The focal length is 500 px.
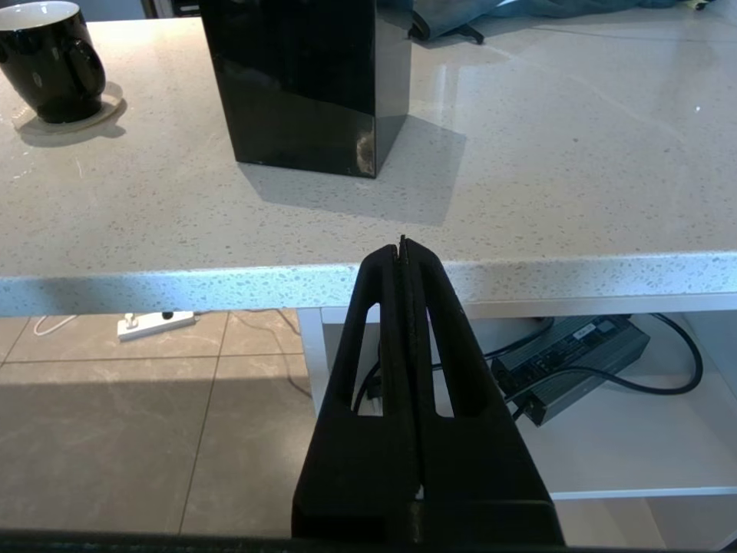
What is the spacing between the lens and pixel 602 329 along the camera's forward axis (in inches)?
27.01

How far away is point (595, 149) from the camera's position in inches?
16.13

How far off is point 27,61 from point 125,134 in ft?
0.333

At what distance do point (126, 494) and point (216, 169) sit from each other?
0.919 meters

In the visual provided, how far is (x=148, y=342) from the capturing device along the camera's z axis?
51.84 inches

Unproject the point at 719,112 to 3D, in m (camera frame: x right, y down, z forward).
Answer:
(0.320, -0.149, 0.454)

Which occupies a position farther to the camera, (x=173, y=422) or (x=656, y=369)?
(x=173, y=422)

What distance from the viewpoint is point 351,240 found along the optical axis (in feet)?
1.081

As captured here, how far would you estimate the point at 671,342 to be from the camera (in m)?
0.715

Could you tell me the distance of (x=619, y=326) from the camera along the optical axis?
2.268ft

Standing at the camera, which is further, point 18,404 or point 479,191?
point 18,404

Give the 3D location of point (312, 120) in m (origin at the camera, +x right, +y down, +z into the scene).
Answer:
(-0.040, -0.114, 0.364)

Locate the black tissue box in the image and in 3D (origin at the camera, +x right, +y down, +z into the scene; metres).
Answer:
[308,77], at (-0.041, -0.137, 0.344)

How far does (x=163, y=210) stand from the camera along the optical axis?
366 mm

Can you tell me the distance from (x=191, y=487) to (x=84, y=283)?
34.69 inches

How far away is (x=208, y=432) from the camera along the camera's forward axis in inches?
44.59

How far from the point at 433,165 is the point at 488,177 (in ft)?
0.148

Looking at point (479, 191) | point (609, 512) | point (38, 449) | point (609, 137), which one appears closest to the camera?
point (479, 191)
